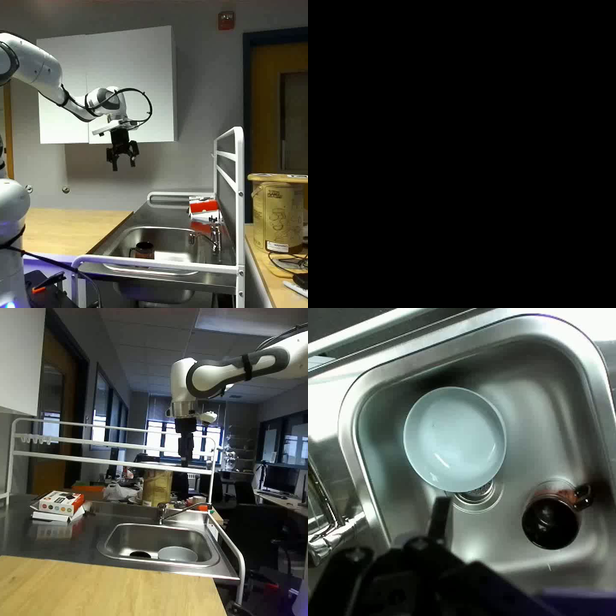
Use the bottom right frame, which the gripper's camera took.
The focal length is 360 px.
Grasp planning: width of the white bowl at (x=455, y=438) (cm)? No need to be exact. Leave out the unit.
18
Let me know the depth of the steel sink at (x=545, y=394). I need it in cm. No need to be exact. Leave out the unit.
61
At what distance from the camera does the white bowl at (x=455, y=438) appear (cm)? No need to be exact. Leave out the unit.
66
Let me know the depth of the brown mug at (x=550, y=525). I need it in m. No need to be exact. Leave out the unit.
0.58
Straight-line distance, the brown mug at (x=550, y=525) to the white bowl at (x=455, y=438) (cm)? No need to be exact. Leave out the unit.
23
